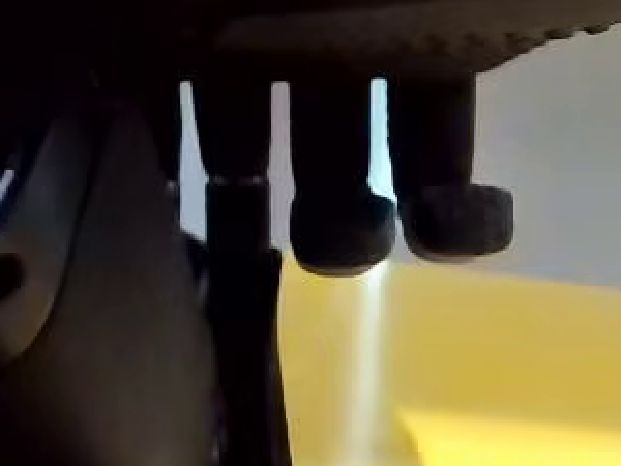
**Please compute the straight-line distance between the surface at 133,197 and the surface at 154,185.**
0.004 meters

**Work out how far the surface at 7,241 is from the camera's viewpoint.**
0.048 meters

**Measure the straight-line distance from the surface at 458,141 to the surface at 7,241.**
0.086 meters

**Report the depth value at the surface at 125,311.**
0.062 meters

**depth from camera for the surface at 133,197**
0.061 meters

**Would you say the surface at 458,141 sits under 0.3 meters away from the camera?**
Yes

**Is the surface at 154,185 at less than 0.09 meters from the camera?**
Yes

